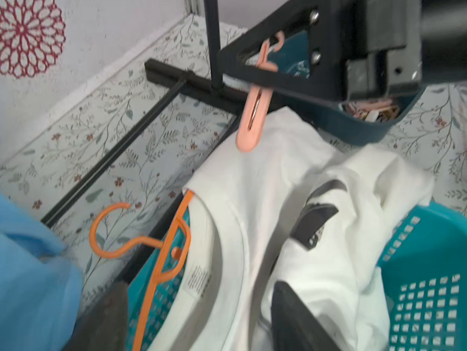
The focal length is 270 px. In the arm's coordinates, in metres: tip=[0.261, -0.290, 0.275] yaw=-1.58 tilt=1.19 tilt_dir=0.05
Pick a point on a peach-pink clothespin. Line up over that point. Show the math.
Peach-pink clothespin: pixel (251, 116)
Spot straight below the gripper: (232, 348)
Offset right in the picture ≈ 0.028 m
Offset up in the picture ≈ 0.114 m
Picture right, in the arm's axes = (cos(yaw), sin(yaw)) = (cos(-1.58), sin(-1.58)) = (-0.009, -1.000)
Picture up, in the arm's axes = (-sin(yaw), cos(yaw)) = (1.000, -0.009)
Move = offset right × picture right + offset up × picture up = 0.028 × (-0.009, -1.000) + 0.114 × (1.000, -0.009) = (0.114, -0.029) m
Target = tip + move = (0.261, -0.290) + (0.114, -0.029) = (0.375, -0.319) m
Length of the move = √(0.114² + (-0.029)²) = 0.118 m
Lined up to begin with (within 0.02 m)? 0.118 ≥ 0.02, so no
